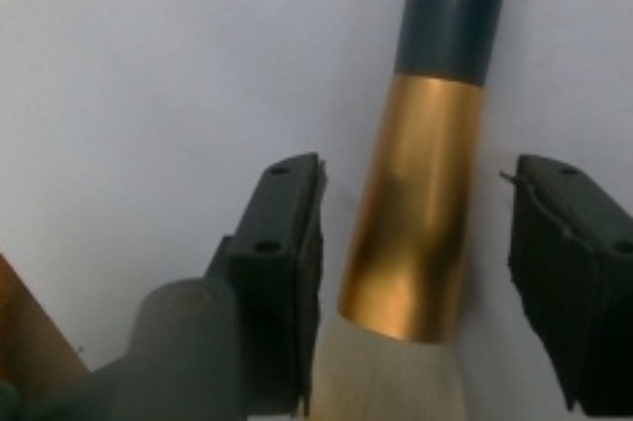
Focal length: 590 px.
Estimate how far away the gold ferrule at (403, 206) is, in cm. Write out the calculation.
True span ≈ 1.9 cm
Edges: (362, 200), (467, 217)
Span in the image = √((467 − 362)² + (217 − 200)²) = 106 px
Distance = focal length × true span / span in the image = 590 × 1.9 / 106 = 10.6 cm
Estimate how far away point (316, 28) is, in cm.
12.3
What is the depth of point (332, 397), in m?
0.10
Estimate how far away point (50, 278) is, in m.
0.14
